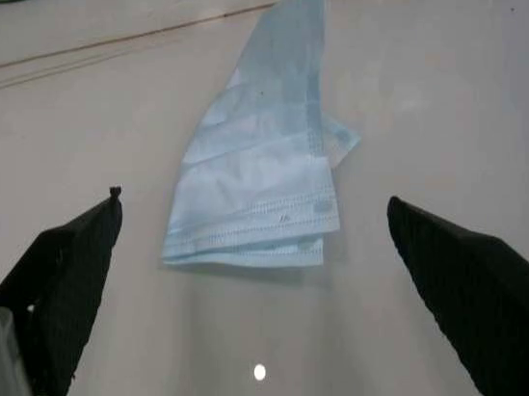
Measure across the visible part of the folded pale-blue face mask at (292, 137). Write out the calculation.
Physical size ≈ 9.2 cm
Edge pixels: (202, 117), (349, 151)
Size in the image = √((349 - 202)² + (151 - 117)²) = 151 px
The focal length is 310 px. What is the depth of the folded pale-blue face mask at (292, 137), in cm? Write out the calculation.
Depth = focal length × physical size / size in the image = 310 × 9.2 / 151 = 18.9 cm
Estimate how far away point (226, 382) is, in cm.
13.3
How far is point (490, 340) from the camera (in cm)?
7.4
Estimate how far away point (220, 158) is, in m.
0.190
